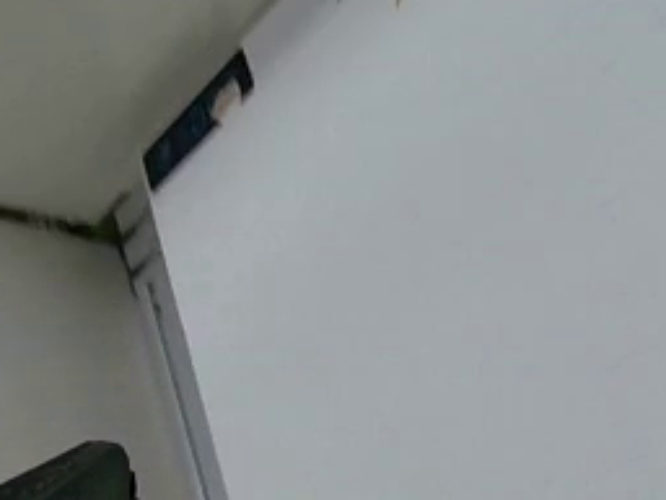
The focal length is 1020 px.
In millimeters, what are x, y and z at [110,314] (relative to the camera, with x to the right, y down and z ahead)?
(-153, 46, 724)

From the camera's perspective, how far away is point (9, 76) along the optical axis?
61.5 centimetres

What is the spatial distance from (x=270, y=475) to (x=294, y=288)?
0.102m

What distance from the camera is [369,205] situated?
52.9cm

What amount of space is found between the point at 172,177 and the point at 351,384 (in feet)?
0.708

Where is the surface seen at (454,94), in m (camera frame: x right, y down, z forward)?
(0.060, -0.074, 0.499)

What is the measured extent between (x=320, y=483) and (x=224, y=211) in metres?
0.181

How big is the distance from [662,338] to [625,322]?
0.018 meters

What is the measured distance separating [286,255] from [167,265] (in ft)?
0.373

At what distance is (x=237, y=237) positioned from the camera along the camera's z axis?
23.80 inches

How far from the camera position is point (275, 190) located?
23.10 inches

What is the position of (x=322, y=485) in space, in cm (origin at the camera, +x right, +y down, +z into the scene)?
(-0.5, 12.2, 51.9)

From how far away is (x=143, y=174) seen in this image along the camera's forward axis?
0.713 meters

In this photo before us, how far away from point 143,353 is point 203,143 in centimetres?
15.6

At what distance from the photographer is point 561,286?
0.435m

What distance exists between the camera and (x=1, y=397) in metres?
0.629

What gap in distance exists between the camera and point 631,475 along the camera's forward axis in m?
0.393

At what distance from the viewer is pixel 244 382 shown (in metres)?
0.579
